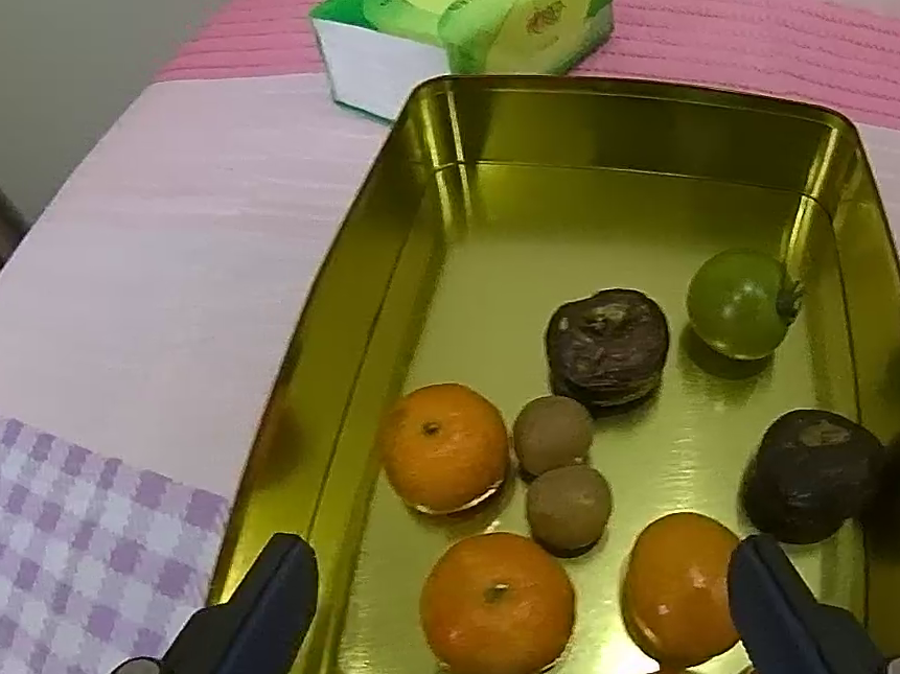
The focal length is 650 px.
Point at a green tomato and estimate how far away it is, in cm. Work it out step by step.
Location: (738, 302)
Opposite edges: (694, 275), (788, 328)
Size in pixels = √((788 - 694)² + (328 - 275)²) = 108 px
Physical size ≈ 3.5 cm
Distance from the camera = focal length · physical size / size in pixels = 650 · 3.5 / 108 = 21.1 cm
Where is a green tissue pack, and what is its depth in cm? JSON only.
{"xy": [468, 10], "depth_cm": 24.6}
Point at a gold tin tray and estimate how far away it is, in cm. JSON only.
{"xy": [891, 310], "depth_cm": 17.6}
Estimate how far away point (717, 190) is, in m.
0.258
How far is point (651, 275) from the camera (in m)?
0.237
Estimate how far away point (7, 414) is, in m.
0.230
